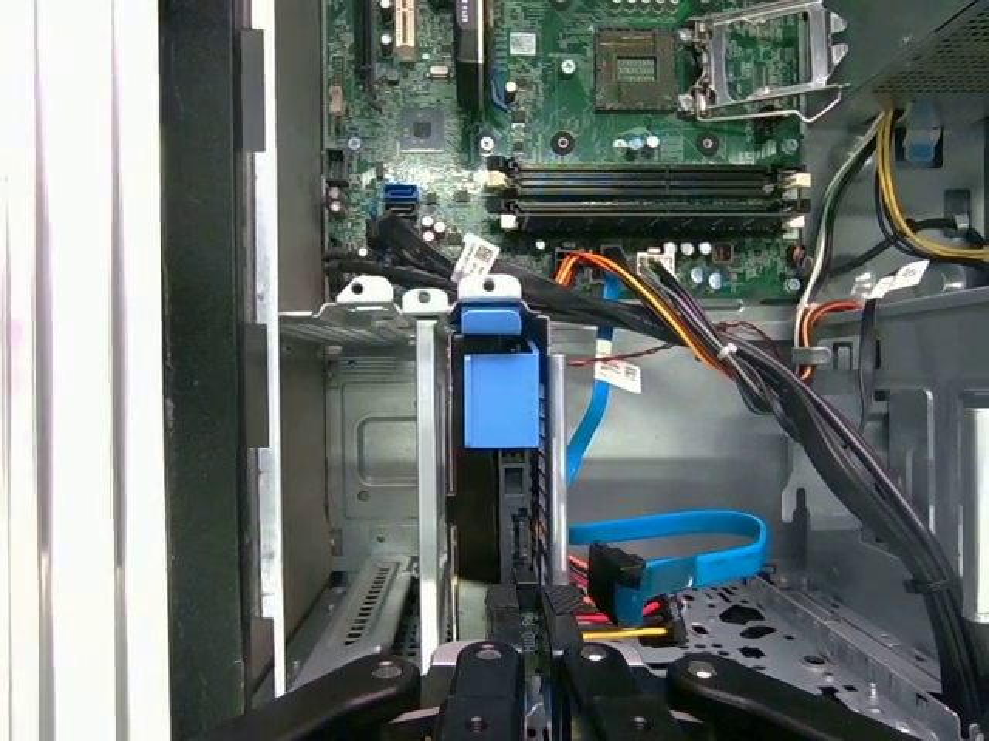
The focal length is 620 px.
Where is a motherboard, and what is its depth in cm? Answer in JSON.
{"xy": [530, 127], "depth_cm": 31.4}
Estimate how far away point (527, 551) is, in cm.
17.8
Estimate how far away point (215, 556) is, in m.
0.15
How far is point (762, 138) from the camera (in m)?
0.32
